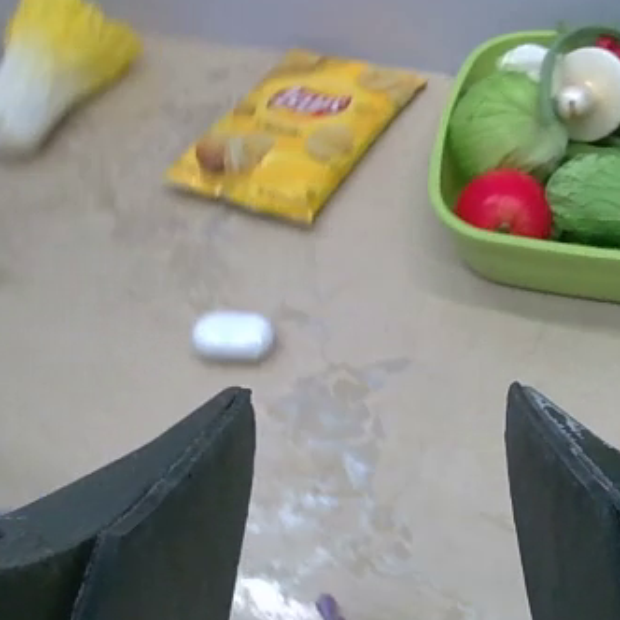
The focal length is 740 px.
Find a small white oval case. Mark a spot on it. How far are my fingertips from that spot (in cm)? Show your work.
Where the fingertips would meet: at (375, 402), depth: about 14.9 cm
Small white oval case: at (228, 335), depth: about 58.0 cm
Forward = object depth - fingertip depth = 58.0 - 14.9 = 43.1 cm
Right of the fingertips: about -12.0 cm
Down from the fingertips: about -0.1 cm
Distance = sqrt(forward^2 + right^2 + down^2) = sqrt(43.1^2 + (-12.0)^2 + (-0.1)^2) = 44.7 cm
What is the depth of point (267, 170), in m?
0.689
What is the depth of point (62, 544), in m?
0.072
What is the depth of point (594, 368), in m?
0.552
